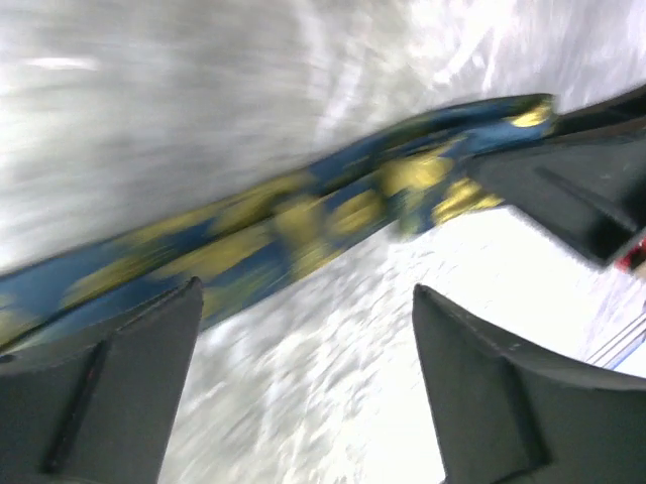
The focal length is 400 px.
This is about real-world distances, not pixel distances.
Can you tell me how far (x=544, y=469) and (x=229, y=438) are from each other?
0.192 metres

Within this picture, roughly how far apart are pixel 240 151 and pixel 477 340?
12.0 centimetres

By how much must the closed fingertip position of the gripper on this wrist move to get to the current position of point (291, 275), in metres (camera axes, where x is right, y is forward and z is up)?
(-0.009, 0.043, 0.003)

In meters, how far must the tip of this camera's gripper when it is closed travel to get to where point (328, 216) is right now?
0.053

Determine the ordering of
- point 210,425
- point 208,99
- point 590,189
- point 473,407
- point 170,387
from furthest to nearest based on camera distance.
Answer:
point 210,425 > point 590,189 > point 208,99 > point 170,387 > point 473,407

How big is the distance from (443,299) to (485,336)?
3.0 cm

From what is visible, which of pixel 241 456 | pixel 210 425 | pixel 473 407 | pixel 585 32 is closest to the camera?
pixel 473 407

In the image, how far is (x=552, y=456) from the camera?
0.062 m

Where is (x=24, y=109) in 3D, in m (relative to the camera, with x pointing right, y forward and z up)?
(-0.095, 0.124, 0.043)

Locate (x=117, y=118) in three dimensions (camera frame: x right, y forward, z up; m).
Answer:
(-0.072, 0.139, 0.045)

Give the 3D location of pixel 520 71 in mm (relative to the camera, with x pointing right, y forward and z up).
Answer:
(124, 244, 108)

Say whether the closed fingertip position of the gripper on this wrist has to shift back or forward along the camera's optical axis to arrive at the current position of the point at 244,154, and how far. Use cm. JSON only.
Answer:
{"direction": "forward", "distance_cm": 1.9}

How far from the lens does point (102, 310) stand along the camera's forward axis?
151 millimetres

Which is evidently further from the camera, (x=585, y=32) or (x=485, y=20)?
(x=585, y=32)

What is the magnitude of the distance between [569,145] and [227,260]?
156 millimetres

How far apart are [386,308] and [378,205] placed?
7.8 cm

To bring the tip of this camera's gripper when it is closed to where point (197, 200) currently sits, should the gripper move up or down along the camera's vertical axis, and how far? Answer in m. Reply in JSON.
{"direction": "up", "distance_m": 0.036}

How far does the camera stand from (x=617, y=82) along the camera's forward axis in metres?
0.310

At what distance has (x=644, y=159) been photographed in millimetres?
159

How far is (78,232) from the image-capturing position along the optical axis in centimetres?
14.5

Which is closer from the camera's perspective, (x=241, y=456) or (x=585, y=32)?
(x=241, y=456)

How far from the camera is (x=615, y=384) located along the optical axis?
0.059m

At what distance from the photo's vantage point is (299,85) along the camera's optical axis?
0.170m

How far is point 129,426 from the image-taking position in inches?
3.75

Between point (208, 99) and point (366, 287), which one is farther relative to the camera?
point (366, 287)

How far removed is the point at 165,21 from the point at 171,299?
0.096 metres

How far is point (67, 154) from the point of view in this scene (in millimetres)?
134
